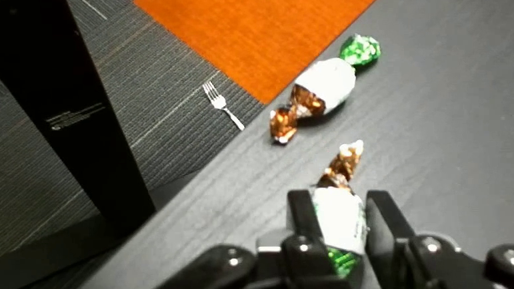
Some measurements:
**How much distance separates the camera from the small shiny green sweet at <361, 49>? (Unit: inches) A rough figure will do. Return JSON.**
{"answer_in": 9}

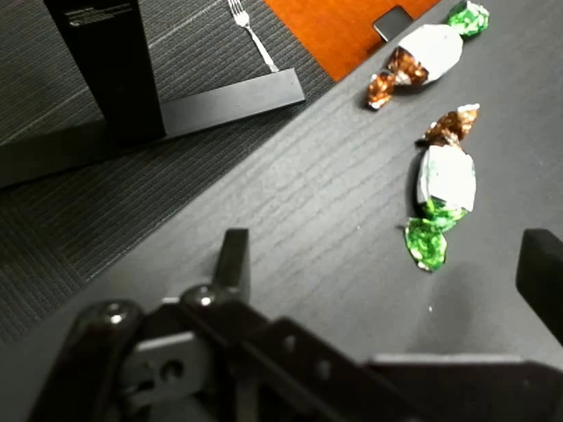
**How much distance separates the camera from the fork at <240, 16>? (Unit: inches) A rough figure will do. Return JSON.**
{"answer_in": 41}

